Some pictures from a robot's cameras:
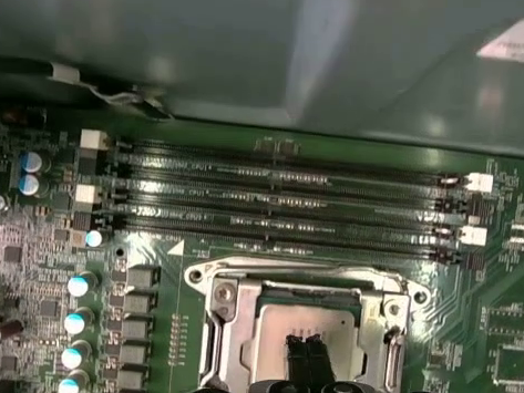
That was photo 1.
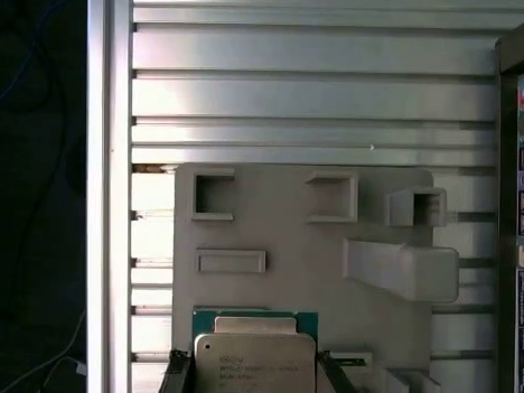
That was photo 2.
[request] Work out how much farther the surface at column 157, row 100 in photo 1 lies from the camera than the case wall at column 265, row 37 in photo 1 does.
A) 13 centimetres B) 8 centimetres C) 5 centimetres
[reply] B) 8 centimetres
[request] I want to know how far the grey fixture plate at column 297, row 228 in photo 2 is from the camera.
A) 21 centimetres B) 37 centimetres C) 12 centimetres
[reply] B) 37 centimetres
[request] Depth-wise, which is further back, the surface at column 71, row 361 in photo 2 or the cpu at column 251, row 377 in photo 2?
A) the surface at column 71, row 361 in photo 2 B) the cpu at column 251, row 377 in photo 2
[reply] A) the surface at column 71, row 361 in photo 2
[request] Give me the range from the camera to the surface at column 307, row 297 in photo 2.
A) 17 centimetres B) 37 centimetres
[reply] B) 37 centimetres
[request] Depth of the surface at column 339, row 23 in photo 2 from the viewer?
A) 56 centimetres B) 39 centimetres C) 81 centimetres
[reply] B) 39 centimetres
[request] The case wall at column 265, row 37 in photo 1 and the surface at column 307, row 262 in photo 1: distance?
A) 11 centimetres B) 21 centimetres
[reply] A) 11 centimetres
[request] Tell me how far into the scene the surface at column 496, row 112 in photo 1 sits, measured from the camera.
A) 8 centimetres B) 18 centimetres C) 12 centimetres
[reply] C) 12 centimetres
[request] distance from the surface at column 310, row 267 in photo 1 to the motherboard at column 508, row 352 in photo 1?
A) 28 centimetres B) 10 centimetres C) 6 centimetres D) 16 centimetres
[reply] B) 10 centimetres
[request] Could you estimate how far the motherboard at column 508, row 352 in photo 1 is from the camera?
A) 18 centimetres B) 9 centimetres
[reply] A) 18 centimetres
